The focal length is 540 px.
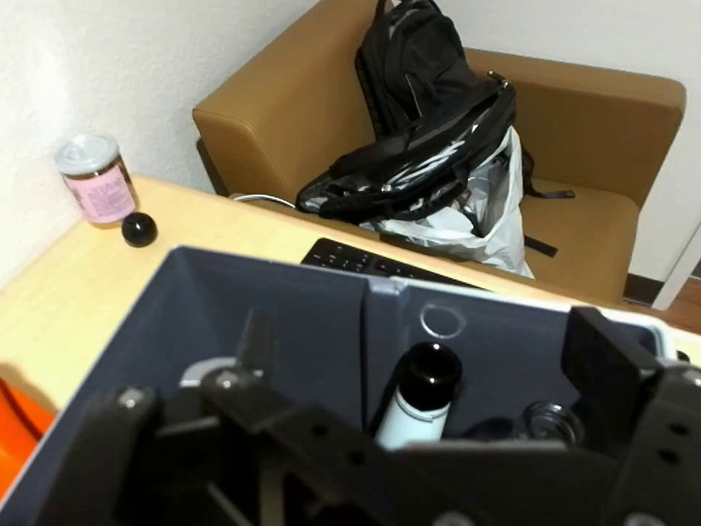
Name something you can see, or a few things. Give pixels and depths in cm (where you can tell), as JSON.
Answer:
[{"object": "glassy ring", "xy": [553, 421]}, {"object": "jar", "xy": [98, 185], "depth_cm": 72.3}, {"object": "backpack", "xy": [420, 65], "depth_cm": 101.8}, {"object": "armchair", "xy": [591, 136], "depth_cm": 120.7}, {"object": "black ball", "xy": [138, 230], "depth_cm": 74.0}, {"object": "dark grey bin", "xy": [284, 299], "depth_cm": 25.5}]

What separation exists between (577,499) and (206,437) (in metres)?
0.071

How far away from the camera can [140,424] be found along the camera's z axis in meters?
0.097

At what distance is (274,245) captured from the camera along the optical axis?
74.5cm

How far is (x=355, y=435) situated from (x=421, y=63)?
102.5cm

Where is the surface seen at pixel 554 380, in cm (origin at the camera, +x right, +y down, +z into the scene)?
(8.8, 5.1, 23.9)

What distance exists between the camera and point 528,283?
28.65 inches

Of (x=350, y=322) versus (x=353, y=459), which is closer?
(x=353, y=459)

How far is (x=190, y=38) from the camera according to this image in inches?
35.92

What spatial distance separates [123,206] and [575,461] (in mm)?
774

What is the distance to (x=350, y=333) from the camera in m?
0.259

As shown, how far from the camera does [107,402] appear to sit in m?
0.103

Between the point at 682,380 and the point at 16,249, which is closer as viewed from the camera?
the point at 682,380

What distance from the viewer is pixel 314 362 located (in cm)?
28.3

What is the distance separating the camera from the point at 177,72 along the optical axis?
0.905m

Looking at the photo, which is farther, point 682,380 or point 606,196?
point 606,196

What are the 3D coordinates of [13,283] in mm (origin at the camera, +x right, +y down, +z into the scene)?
(-463, 29, 710)

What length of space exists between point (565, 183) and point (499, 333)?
1178 millimetres
